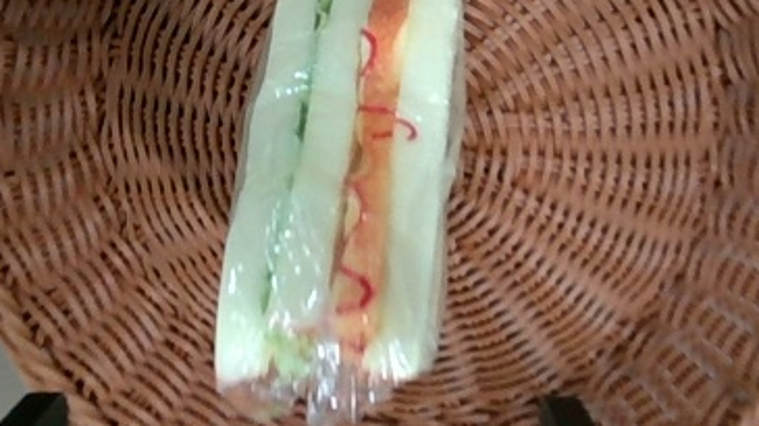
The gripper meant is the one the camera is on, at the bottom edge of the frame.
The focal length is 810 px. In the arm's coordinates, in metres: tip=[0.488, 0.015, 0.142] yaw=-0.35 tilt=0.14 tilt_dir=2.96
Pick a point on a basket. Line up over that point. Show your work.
Basket: at (689, 142)
Where the gripper would land: (326, 391)
Error right in the image ≈ 0.101 m
Error up in the image ≈ 0.038 m
Image right, in the arm's axes = (cos(yaw), sin(yaw)) = (cos(-0.35), sin(-0.35)) = (0.939, -0.343)
Image up, in the arm's axes = (-sin(yaw), cos(yaw)) = (0.343, 0.939)
Move = error right × image right + error up × image up = 0.101 × (0.939, -0.343) + 0.038 × (0.343, 0.939) = (0.108, 0.001) m
Goal = tip + move = (0.488, 0.015) + (0.108, 0.001) = (0.596, 0.016) m
Distance to move = √(0.108² + 0.001²) = 0.108 m
Lined up to begin with (within 0.02 m)? 0.108 ≥ 0.02, so no
